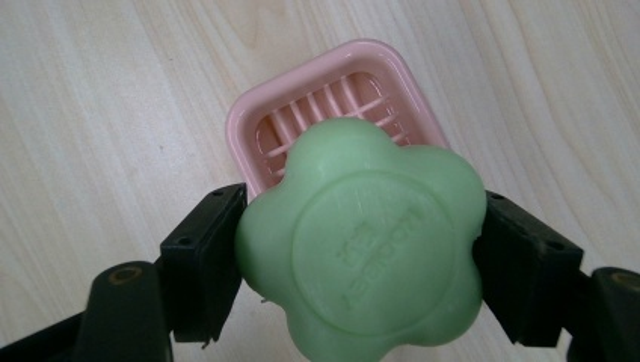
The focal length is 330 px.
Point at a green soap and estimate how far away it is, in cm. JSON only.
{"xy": [356, 237], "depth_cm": 7.0}
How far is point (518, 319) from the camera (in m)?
0.070
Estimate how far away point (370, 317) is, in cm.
7.1
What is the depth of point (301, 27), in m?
0.173
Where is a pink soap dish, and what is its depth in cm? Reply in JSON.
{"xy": [353, 82], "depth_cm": 15.8}
